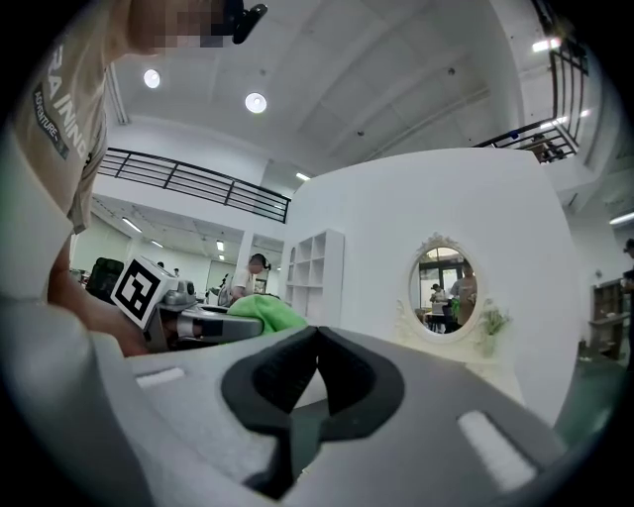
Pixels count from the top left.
Report the depth value at the spot at pixel column 296, row 127.
=> 12.6 feet
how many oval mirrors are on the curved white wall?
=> just one
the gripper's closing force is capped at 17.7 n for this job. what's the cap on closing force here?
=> it's capped at 17.7 n.
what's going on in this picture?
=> a wide fisheye view from a gripper with black jaws shows a bright white room with a curved wall, a railed upper level and a few people around.
What's the straight distance from the cloth @ column 264, row 314 over to the spot at pixel column 278, row 234?
=> 11.8 feet
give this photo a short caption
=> gripper's view of a bright, white two-level room
